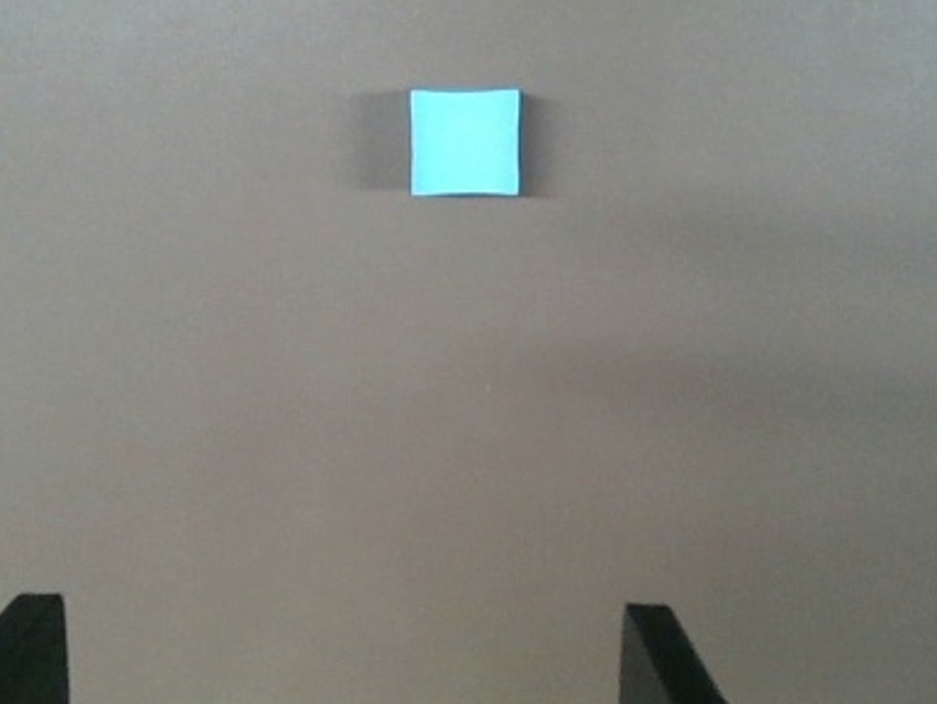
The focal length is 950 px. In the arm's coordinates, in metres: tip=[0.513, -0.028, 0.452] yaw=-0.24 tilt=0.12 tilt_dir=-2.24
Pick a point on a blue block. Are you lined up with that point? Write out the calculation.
Blue block: pixel (463, 130)
Spot straight below the gripper: (422, 260)
Gap right in the picture ≈ 0.026 m
Gap up in the picture ≈ 0.084 m
Picture right, in the arm's axes = (cos(yaw), sin(yaw)) = (cos(-0.24), sin(-0.24)) = (0.971, -0.238)
Picture up, in the arm's axes = (-sin(yaw), cos(yaw)) = (0.238, 0.971)
Move = gap right × picture right + gap up × picture up = 0.026 × (0.971, -0.238) + 0.084 × (0.238, 0.971) = (0.045, 0.075) m
New position = tip + move = (0.513, -0.028) + (0.045, 0.075) = (0.558, 0.047) m
Length of the move = √(0.045² + 0.075²) = 0.087 m
Lined up (within 0.02 m)? 0.087 ≥ 0.02, so no
